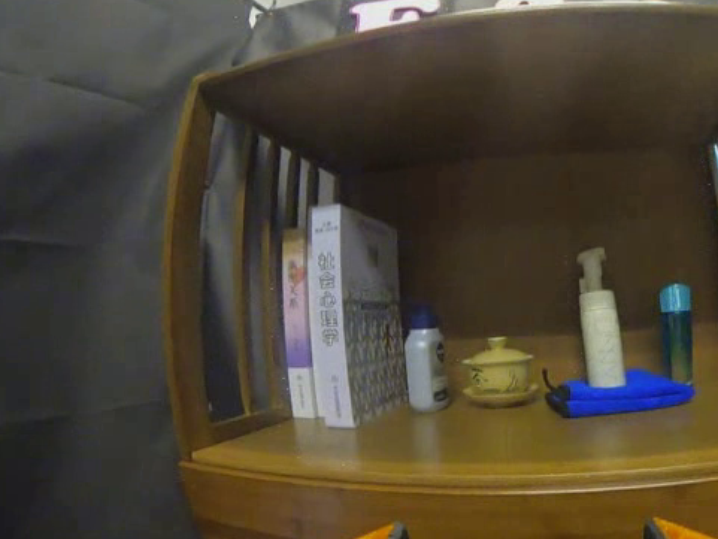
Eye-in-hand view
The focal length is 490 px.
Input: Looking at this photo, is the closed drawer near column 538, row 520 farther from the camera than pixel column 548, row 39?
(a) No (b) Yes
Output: (a)
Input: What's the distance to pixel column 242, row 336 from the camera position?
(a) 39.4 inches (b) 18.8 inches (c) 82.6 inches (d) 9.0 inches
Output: (b)
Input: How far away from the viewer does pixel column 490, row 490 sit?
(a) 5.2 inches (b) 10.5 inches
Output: (b)
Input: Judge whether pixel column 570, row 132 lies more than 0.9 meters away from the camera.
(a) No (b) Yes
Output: (a)
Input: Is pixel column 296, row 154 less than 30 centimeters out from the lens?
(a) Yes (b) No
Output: (b)
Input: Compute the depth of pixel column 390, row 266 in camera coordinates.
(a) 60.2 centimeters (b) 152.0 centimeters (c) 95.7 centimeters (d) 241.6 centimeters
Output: (a)
